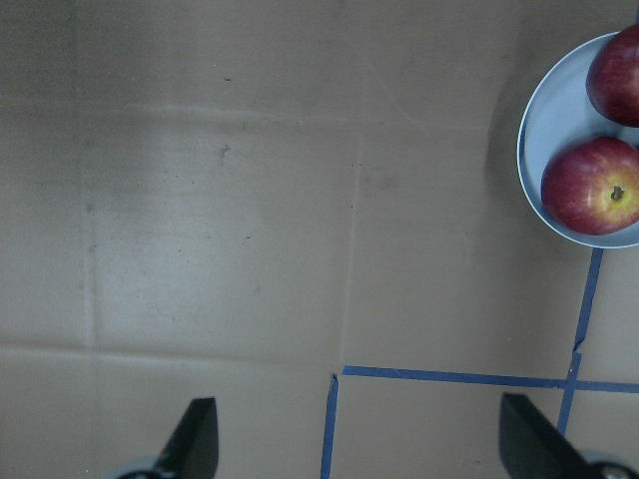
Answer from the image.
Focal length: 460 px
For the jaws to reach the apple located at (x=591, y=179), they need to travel 0.19 meters right, 0.08 meters up and 0.20 meters forward.
